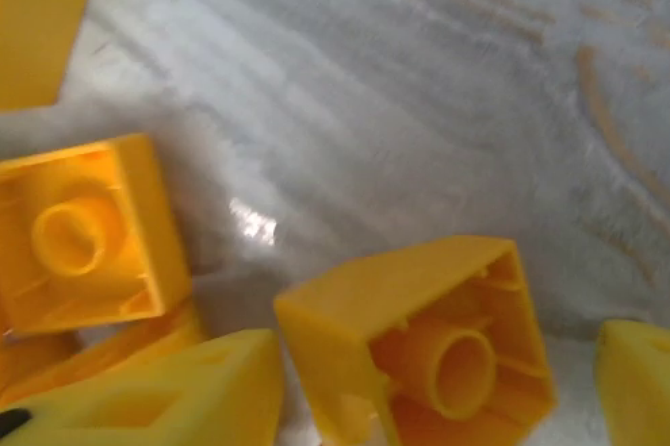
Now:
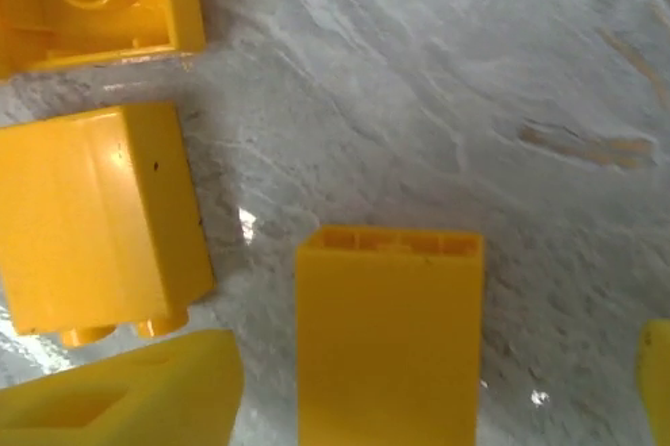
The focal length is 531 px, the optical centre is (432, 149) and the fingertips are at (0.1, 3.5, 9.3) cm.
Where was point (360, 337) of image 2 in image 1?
out of view
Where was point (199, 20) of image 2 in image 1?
[182, 259]
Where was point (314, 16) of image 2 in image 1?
[298, 231]
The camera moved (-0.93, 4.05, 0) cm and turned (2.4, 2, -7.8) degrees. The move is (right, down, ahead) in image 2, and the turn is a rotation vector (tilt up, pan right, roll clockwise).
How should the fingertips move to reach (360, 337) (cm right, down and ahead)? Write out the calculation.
In image 1: out of view, so can't triangulate
Depth ≈ 8.9 cm
Right of the camera = (x - centre x) × depth / focal length = (360 - 432) × 8.9 / 531 = -1.2 cm
Down from the camera = (y - centre y) × depth / focal length = (337 - 149) × 8.9 / 531 = 3.2 cm
From the fingertips = (right, down, depth) - fingertips = (-1.2, 3.2, 8.9) - (0.1, 3.5, 9.3) = (-1.3, -0.3, -0.4) cm
If I closed now, would that point be between the fingertips? yes
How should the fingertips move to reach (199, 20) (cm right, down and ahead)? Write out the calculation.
In image 1: (182, 259)
Lens distortion: small
With the camera's turn undone = (182, 259) rotated by (-2.4, -2, 7.8) degrees = (142, 247)
Shift in y = 247 - 20 = 227 px
Pixels from centre = 247 - 149 = 98 px
Depth = (focal length × move down - pixels from centre × move ahead) / shift = (531 × 4.05 - 98 × 0) / 227 = (2150.55 - 0) / 227 = 2150.55 / 227 = 9.5 cm
Right of the camera = (x - centre x) × depth / focal length = (199 - 432) × 9.5 / 531 = -4.2 cm
Down from the camera = (y - centre y) × depth / focal length = (20 - 149) × 9.5 / 531 = -2.3 cm
From the fingertips = (right, down, depth) - fingertips = (-4.2, -2.3, 9.5) - (0.1, 3.5, 9.3) = (-4.3, -5.8, 0.2) cm
If I closed now, would that point be between the fingertips? no
